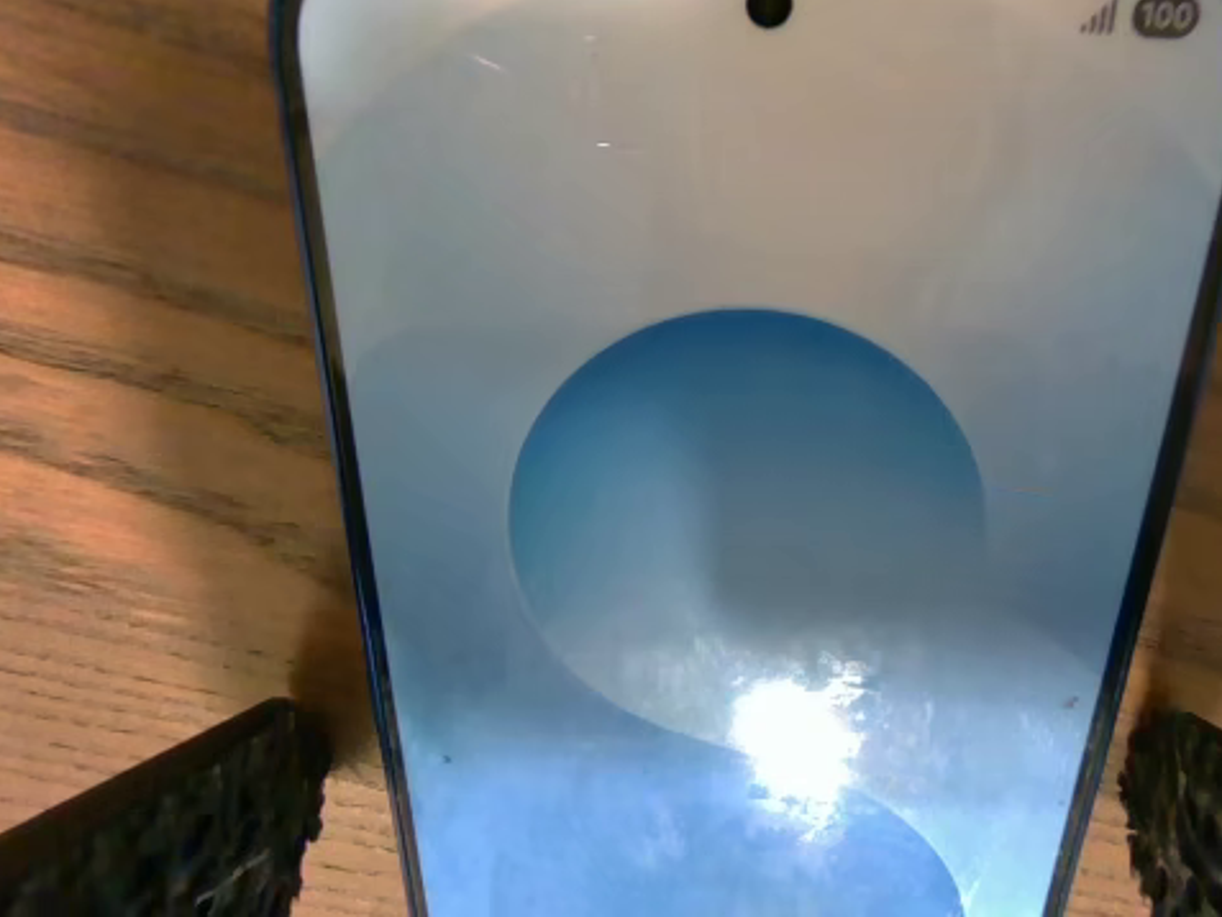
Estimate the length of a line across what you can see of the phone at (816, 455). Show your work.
Physical span ≈ 7.5 cm
Edges: (336, 455), (1179, 455)
Apparent span = 1179 - 336 = 843 px
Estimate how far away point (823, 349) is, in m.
0.070
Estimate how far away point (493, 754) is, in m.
0.087
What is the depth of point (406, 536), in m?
0.078
